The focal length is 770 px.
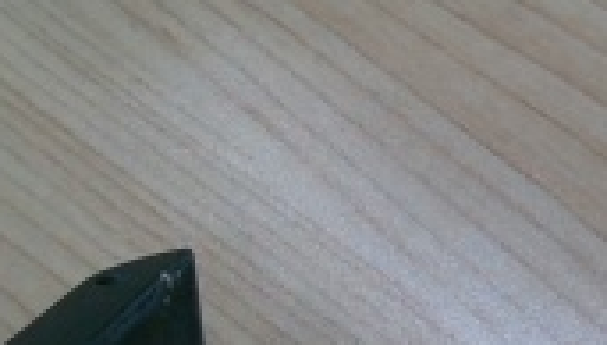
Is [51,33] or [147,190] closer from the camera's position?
[147,190]

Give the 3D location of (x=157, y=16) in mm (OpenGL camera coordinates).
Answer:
(-23, 26, -143)

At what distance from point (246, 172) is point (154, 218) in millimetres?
15

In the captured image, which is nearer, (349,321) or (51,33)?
(349,321)

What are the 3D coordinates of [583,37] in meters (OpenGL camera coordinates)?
(0.046, 0.023, -0.124)

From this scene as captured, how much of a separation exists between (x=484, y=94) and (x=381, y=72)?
17 mm

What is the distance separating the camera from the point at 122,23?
5.65 inches

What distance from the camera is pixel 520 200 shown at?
0.110 m

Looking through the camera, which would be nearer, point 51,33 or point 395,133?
point 395,133

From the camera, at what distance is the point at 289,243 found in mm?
114

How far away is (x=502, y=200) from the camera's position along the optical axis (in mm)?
111

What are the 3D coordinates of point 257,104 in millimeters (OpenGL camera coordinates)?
(-7, 11, -129)

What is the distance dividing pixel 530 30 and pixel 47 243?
82mm

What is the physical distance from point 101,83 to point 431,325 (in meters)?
0.069

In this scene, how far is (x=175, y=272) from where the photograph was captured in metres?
0.084

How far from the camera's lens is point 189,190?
12.2 centimetres

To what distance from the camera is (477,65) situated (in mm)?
125

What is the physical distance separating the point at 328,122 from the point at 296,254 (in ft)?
0.076

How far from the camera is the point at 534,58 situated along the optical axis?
0.405 ft

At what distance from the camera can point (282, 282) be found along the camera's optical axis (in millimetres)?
111
